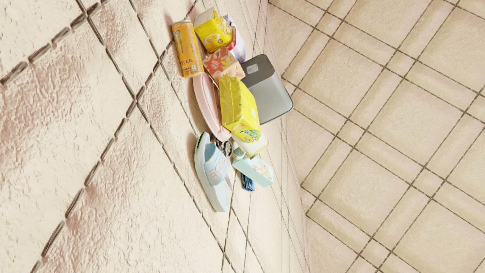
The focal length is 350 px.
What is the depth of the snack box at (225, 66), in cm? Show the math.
Opposite edges: (218, 49), (239, 79)
True span ~ 11.9 cm
Span in the image = sqrt((239 - 218)**2 + (79 - 49)**2) = 37 px
Distance = focal length * true span / span in the image = 350 * 11.9 / 37 = 112.6 cm
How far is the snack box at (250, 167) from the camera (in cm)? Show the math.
Opposite edges: (233, 153), (273, 181)
True span ~ 17.7 cm
Span in the image = sqrt((273 - 233)**2 + (181 - 153)**2) = 49 px
Distance = focal length * true span / span in the image = 350 * 17.7 / 49 = 126.4 cm
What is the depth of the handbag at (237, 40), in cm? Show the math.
Opposite edges: (223, 16), (243, 62)
True span ~ 20.5 cm
Span in the image = sqrt((243 - 223)**2 + (62 - 16)**2) = 50 px
Distance = focal length * true span / span in the image = 350 * 20.5 / 50 = 143.5 cm
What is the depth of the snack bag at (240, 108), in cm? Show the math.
Opposite edges: (235, 77), (245, 141)
True span ~ 20.9 cm
Span in the image = sqrt((245 - 235)**2 + (141 - 77)**2) = 65 px
Distance = focal length * true span / span in the image = 350 * 20.9 / 65 = 112.5 cm
